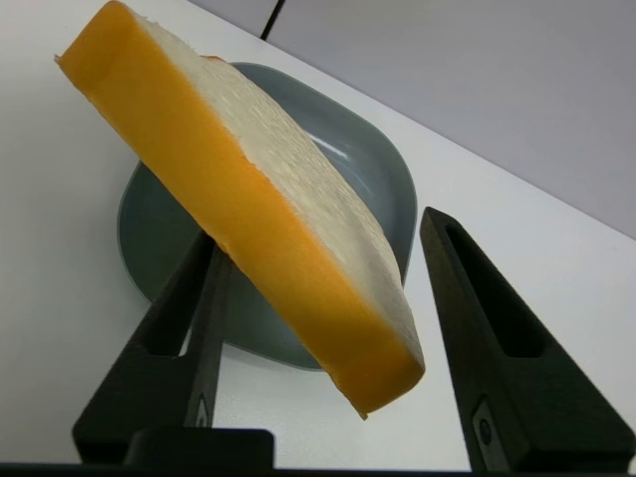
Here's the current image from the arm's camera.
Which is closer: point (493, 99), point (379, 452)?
Point (379, 452).
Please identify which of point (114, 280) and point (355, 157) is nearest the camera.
Point (114, 280).
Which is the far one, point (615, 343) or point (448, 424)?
Point (615, 343).
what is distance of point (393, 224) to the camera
23.6 centimeters.
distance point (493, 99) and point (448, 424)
18.8 centimeters.
